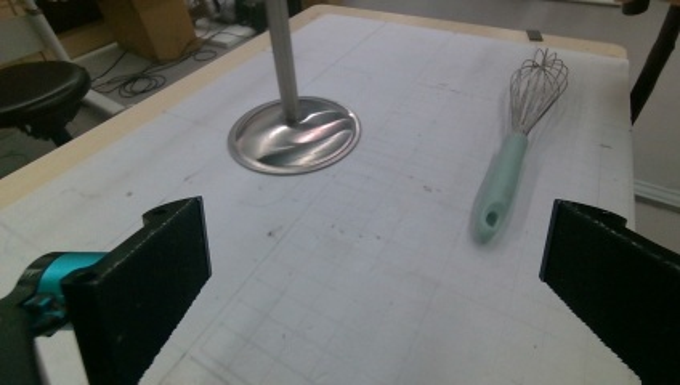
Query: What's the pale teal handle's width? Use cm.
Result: 2.6 centimetres
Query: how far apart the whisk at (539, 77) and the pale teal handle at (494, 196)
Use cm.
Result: 27.8 centimetres
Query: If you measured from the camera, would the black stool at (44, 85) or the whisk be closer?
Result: the whisk
